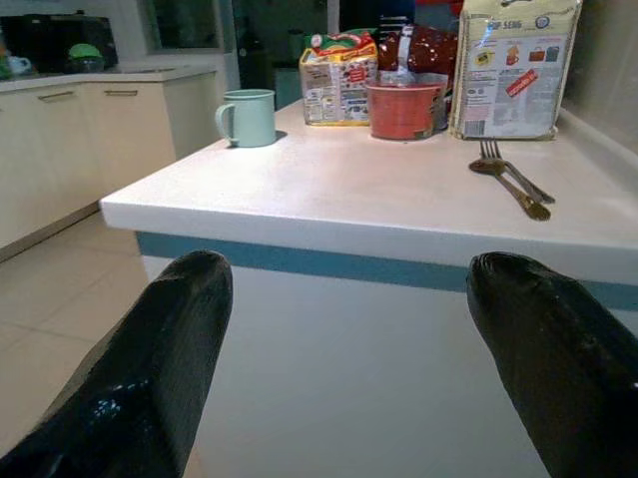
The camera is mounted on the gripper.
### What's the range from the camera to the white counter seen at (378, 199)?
42.8 cm

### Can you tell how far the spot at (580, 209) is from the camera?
38.7 cm

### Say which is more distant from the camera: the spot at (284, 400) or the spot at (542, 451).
the spot at (284, 400)

